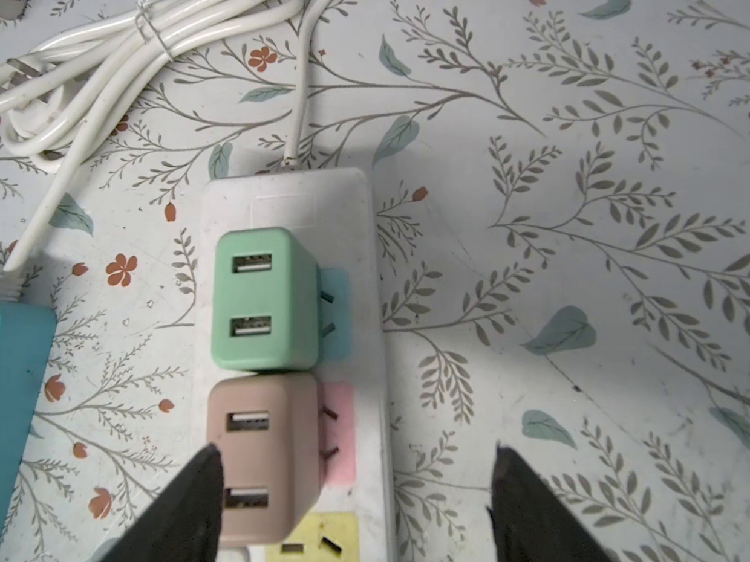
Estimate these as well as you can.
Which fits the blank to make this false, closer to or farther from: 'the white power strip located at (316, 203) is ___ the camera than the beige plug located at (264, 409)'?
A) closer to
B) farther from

A) closer to

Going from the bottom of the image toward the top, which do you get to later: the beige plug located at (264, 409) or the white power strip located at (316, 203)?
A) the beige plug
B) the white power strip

B) the white power strip

